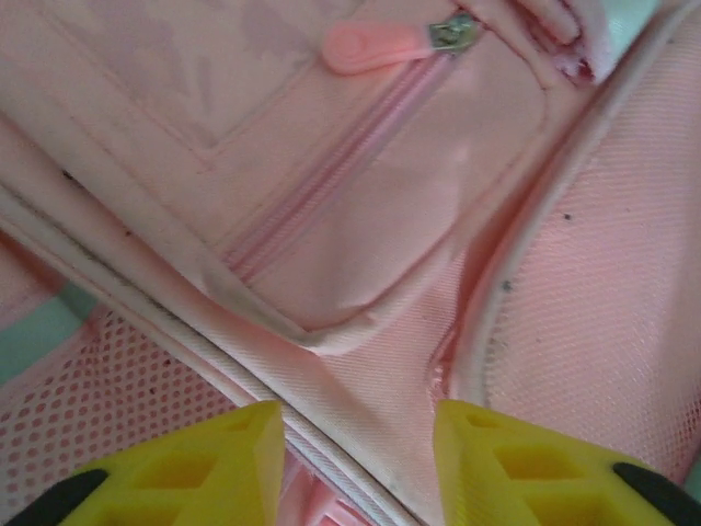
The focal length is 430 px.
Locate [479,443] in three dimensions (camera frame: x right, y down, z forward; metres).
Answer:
(0.021, 0.030, 0.070)

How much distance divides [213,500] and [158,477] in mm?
16

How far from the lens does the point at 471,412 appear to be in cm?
8.3

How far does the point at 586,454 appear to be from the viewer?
6.7 centimetres

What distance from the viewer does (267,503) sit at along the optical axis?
81mm

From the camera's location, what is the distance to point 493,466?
0.211 ft

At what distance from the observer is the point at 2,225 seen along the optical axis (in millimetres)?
104

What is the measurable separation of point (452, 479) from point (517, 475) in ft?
0.040

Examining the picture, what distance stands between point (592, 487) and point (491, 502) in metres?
0.014

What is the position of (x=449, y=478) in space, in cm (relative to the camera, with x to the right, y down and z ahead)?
(1.9, 4.2, 8.2)

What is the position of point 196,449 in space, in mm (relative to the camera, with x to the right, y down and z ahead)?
(-26, 32, 71)

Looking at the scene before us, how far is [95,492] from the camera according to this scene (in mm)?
59

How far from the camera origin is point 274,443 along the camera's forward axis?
86 millimetres

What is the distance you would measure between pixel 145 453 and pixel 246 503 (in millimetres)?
19

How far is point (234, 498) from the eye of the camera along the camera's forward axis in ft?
0.202

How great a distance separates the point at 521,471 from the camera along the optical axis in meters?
0.072
